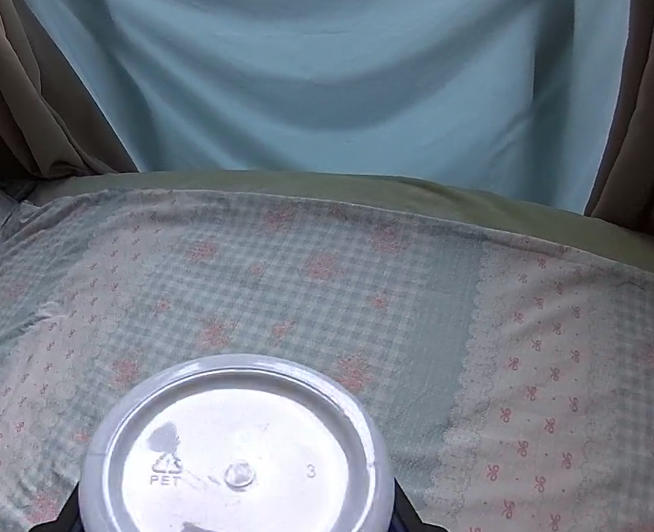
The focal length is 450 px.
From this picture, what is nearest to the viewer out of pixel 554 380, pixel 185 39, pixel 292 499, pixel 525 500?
pixel 292 499

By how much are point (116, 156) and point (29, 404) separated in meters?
0.799

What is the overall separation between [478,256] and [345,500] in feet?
1.641

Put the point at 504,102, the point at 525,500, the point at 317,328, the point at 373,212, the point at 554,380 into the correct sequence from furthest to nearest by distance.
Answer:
the point at 504,102
the point at 373,212
the point at 317,328
the point at 554,380
the point at 525,500

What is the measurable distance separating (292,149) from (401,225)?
0.466 metres

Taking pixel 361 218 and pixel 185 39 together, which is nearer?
pixel 361 218

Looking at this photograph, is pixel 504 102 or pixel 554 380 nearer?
pixel 554 380

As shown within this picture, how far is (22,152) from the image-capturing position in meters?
0.861

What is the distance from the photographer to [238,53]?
84.4 centimetres

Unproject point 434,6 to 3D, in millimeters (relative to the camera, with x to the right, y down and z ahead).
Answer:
(204, -454, 667)

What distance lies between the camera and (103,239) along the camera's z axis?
2.260ft

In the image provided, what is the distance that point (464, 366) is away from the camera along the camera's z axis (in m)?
0.442

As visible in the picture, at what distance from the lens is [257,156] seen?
101.9 centimetres

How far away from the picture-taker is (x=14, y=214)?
0.802 m

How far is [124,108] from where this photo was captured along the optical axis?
1026mm

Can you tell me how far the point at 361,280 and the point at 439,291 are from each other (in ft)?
0.309

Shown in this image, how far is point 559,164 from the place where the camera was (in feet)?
2.500

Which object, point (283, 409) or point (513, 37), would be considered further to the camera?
point (513, 37)

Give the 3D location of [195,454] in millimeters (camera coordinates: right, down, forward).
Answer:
(-27, 40, 86)

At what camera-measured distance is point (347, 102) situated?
858mm

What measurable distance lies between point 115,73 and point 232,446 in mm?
1117

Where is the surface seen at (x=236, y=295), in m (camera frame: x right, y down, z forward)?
(-0.112, 0.036, 0.553)

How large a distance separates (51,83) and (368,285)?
2.882ft
